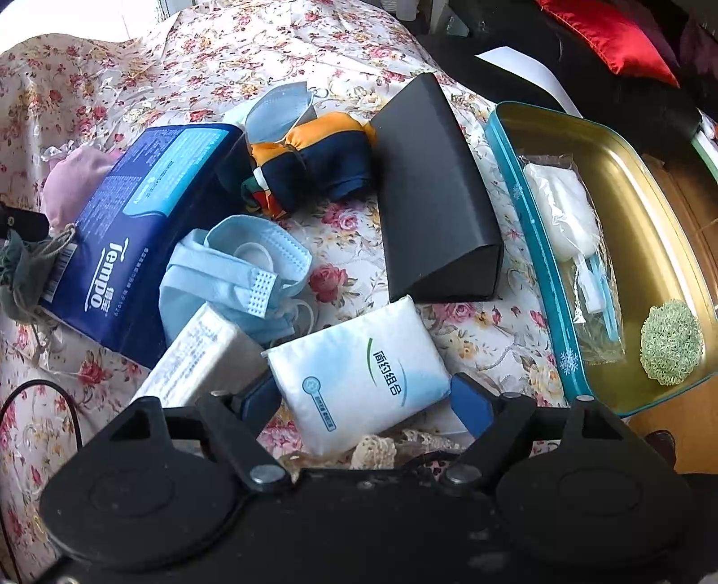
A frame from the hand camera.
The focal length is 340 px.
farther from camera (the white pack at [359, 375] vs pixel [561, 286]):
pixel [561, 286]
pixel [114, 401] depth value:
15.5 cm
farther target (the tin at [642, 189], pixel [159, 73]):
pixel [159, 73]
